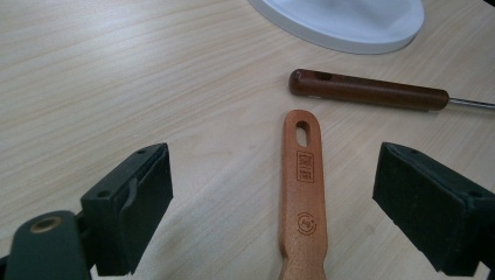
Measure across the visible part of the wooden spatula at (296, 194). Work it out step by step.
True size ≈ 2.4 cm
Opposite edges: (281, 194), (323, 194)
Size in the image = 323 - 281 = 42 px
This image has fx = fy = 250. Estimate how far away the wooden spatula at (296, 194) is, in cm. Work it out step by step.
Distance = focal length * true size / size in the image = 250 * 2.4 / 42 = 14.3 cm
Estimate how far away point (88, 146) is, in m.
0.145
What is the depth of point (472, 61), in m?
0.261
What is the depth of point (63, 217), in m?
0.061
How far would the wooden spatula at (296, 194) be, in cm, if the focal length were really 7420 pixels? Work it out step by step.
Distance = focal length * true size / size in the image = 7420 * 2.4 / 42 = 424.0 cm
